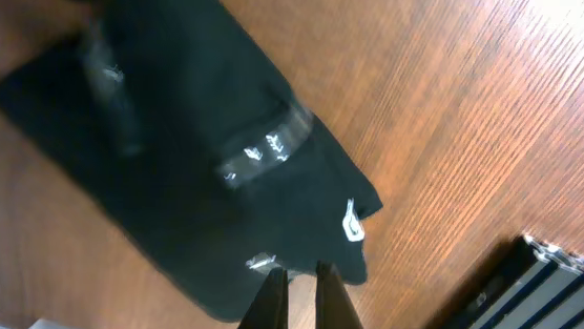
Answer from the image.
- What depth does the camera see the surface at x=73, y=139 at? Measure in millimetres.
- 207 millimetres.
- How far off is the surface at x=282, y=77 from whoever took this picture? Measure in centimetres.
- 17.7 centimetres.
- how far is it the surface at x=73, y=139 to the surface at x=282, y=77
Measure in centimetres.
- 13.7 centimetres.
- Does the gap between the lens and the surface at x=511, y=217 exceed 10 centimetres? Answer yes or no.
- Yes.
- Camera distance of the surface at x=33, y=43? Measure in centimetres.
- 18.6 centimetres.
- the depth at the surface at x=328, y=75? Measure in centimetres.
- 17.4 centimetres.
